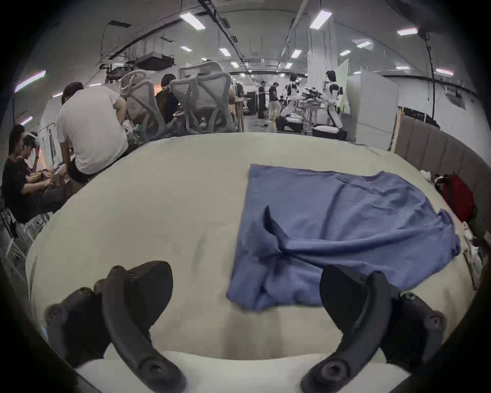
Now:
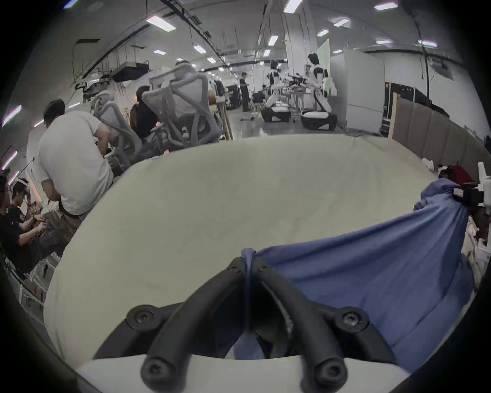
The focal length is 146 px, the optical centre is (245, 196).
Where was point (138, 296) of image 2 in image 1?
[137, 224]
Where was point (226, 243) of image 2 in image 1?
[232, 190]
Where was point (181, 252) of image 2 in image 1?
[190, 194]
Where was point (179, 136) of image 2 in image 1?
[197, 125]
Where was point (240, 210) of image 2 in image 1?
[246, 172]
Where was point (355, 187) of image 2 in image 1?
[349, 174]
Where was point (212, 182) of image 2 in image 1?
[224, 155]
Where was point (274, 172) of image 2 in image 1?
[279, 155]
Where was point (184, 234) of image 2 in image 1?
[194, 183]
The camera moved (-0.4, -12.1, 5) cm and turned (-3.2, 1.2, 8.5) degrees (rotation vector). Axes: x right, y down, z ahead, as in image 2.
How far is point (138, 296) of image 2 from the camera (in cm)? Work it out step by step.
In image 1: (137, 224)
Lens distortion: too large to triangulate
Depth ~ 19.1 cm
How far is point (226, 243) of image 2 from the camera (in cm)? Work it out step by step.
In image 1: (232, 190)
Lens distortion: small
With the camera's turn undone = (232, 190) rotated by (3.2, -1.2, -8.5) degrees = (228, 184)
Parallax in y = 184 - 243 = -59 px
Pixels from centre = 184 - 196 = -12 px
Depth = (focal length * move down - pixels from centre * move ahead) / parallax = (146 * (-12.1) - (-12) * 5) / (-59) = (-1766.6 - (-60)) / (-59) = -1706.6 / (-59) = 28.9 cm
